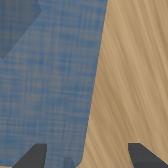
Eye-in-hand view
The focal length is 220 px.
Find the distance between point <42, 59> and the camera.
[a] 18 cm
[b] 11 cm
=> a
does the camera sit more than 30 cm from point <133, 21>
[a] No
[b] Yes
=> a
Which lies at a shorter distance from the camera: point <2, 120> or point <3, 17>?
[a] point <2, 120>
[b] point <3, 17>
=> b
Point <74, 19> vs point <143, 99>: is the first one farther from the camera?
[a] Yes
[b] No
=> b
Can you tell if point <151, 74> is more than 10 cm away from the camera?
[a] Yes
[b] No
=> a
